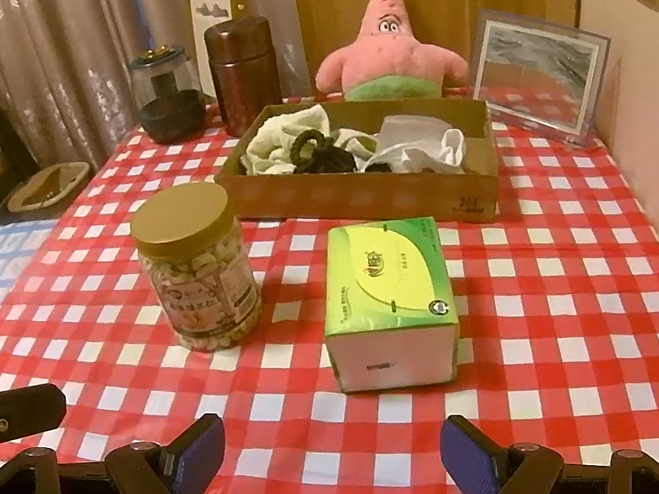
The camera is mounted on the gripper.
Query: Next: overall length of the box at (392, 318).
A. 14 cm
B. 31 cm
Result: A.
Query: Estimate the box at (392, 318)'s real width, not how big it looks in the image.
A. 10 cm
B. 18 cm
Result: A.
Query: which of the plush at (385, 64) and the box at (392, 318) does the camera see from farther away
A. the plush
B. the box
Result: A.
